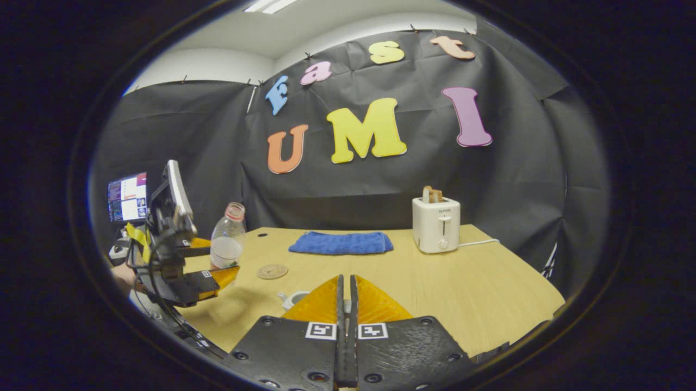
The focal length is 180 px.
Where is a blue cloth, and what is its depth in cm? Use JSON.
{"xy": [341, 243], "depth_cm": 62.3}
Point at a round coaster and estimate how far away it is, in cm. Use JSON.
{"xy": [273, 271], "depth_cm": 45.5}
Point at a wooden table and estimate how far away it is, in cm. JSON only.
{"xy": [478, 293], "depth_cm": 24.9}
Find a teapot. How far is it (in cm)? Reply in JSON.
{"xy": [292, 297], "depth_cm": 25.3}
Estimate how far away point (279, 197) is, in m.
1.082
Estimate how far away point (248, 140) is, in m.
1.222
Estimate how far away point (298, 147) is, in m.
0.990
